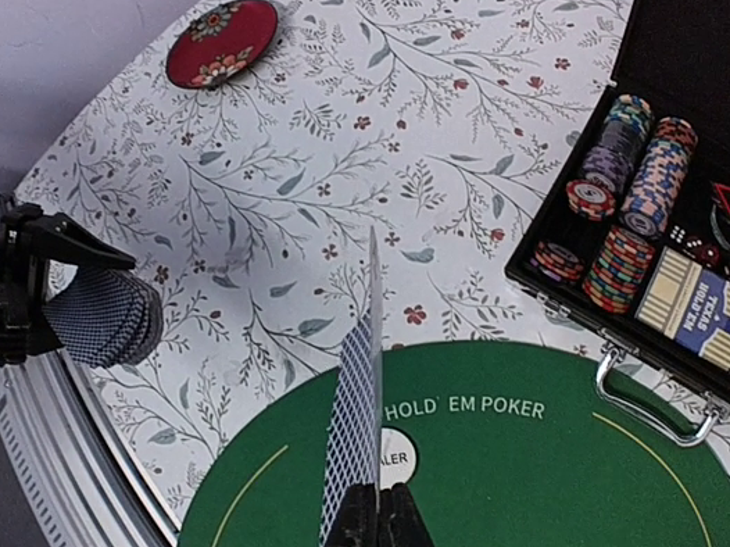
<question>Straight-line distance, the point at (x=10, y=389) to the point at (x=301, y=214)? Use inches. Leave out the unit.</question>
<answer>16.5</answer>
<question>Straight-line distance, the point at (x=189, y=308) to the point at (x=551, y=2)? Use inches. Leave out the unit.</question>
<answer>19.9</answer>
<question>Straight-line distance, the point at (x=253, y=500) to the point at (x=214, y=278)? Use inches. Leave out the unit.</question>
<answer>8.0</answer>
